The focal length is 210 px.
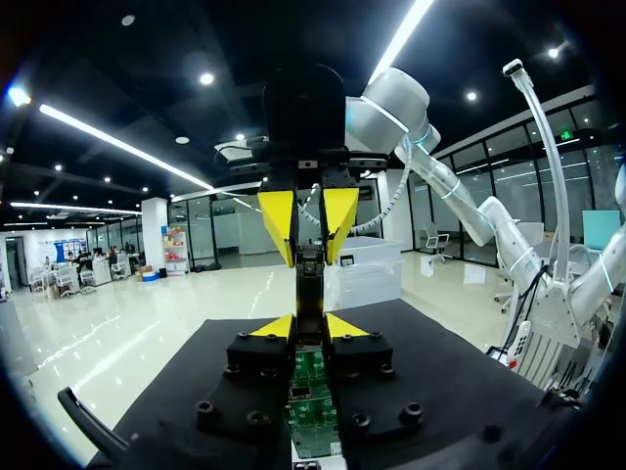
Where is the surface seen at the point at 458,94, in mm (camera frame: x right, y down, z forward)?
(1991, -2001, 1805)

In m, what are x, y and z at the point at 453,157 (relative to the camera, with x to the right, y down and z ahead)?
(3.052, -1.792, 3.547)

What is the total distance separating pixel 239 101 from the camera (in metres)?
2.06

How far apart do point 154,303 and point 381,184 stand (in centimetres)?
606.2

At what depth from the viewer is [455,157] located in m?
3.50

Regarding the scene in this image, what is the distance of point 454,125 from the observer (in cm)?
268.0

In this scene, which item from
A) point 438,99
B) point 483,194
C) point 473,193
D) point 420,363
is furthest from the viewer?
point 473,193

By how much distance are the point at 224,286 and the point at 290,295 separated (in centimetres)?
163.4

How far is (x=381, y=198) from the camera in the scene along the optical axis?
546.8cm

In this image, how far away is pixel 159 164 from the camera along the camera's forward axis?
2731mm

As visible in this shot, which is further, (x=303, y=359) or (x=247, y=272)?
(x=247, y=272)

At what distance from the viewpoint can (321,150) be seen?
159mm

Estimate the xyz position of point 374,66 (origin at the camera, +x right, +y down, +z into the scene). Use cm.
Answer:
(63.6, -185.8, 157.7)

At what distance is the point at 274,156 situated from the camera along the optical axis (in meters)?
0.16

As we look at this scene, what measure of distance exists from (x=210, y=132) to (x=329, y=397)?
3.49m

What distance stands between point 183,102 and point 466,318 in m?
4.04

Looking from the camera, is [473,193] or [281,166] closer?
[281,166]

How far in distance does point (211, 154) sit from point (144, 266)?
12.804 ft

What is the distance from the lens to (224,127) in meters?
2.60

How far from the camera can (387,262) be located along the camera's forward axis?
2.38 meters

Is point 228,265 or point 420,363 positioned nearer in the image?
point 420,363

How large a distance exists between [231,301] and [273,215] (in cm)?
334.1

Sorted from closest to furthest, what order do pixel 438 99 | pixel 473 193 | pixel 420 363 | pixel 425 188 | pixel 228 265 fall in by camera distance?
pixel 420 363 → pixel 438 99 → pixel 473 193 → pixel 425 188 → pixel 228 265
